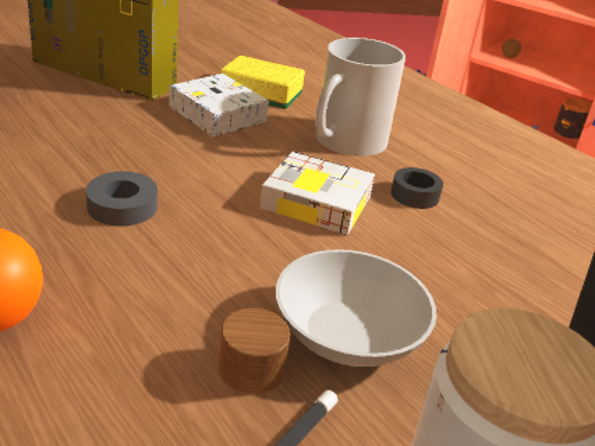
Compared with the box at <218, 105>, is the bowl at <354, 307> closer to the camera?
Yes.
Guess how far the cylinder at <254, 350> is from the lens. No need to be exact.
461mm.
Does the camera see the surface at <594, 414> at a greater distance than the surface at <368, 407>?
No.
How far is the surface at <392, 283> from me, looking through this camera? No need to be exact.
560mm.
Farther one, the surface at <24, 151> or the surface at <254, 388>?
The surface at <24, 151>.
